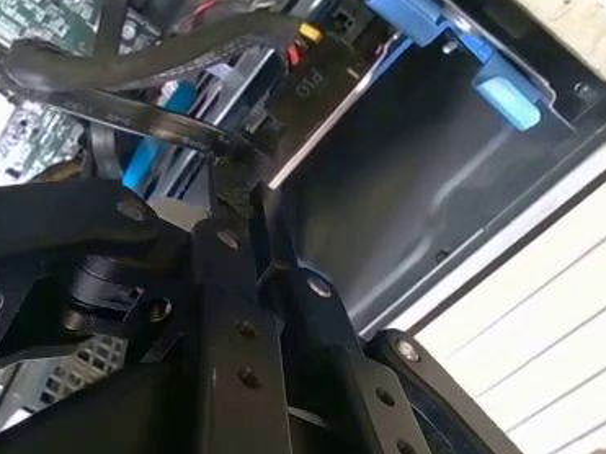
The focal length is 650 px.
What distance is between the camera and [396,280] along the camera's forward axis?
0.193 meters

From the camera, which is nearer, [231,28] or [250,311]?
[250,311]

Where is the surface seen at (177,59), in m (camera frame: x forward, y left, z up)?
(0.128, 0.025, 0.034)

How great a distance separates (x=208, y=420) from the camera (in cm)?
7.3

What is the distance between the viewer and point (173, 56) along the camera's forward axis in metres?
0.127

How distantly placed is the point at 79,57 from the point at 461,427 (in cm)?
9.2

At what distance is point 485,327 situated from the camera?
40.1 cm

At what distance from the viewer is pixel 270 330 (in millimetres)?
97

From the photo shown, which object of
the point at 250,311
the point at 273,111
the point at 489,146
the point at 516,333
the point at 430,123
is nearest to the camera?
the point at 250,311

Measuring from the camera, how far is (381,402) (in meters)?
0.092

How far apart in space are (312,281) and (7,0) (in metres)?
0.222

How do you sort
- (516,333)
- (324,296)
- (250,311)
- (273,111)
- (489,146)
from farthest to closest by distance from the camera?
(516,333) → (489,146) → (273,111) → (324,296) → (250,311)

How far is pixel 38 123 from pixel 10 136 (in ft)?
0.053

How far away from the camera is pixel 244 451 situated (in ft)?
0.236

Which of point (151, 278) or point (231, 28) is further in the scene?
point (231, 28)

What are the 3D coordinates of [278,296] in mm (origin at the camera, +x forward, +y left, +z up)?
(122, 5, -13)

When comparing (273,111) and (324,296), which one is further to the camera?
(273,111)

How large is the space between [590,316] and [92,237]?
36.3cm

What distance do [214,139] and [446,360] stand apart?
0.305 m

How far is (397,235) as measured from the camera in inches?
8.14

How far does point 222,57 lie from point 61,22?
0.171 metres

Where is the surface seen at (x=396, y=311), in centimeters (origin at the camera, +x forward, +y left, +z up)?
(18.1, -2.5, -2.3)

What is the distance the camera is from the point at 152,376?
85mm
